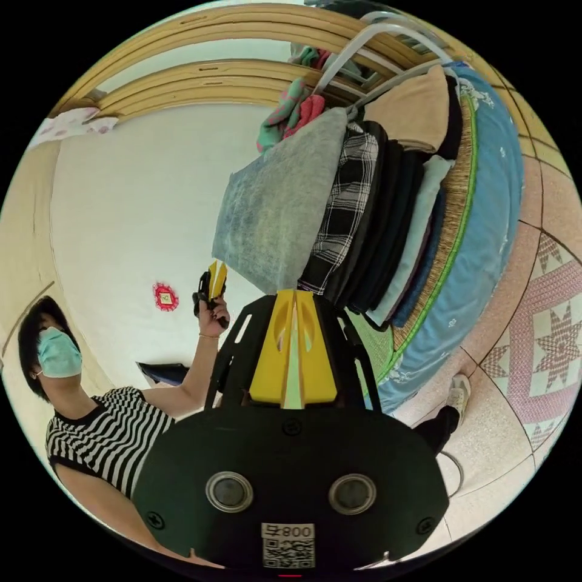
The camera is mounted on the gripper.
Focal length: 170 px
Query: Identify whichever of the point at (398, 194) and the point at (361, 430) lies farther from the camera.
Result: point at (398, 194)
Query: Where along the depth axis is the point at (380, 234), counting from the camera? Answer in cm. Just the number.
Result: 15.8
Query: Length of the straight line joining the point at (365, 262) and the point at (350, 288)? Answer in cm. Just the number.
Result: 3.3
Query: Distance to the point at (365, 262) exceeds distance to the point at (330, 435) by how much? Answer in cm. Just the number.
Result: 12.9
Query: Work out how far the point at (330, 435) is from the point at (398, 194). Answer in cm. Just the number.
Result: 20.2
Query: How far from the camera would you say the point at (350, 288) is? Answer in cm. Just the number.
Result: 18.3
